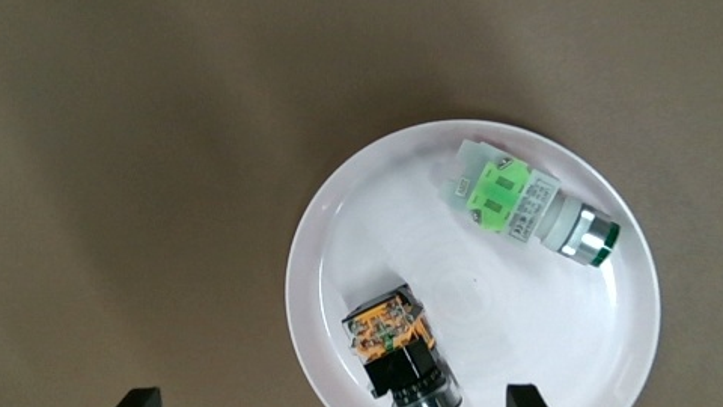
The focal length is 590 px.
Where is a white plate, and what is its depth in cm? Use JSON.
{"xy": [521, 315], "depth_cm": 29.9}
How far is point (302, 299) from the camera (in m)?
0.317
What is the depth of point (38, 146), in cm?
36.0
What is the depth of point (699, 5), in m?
0.271
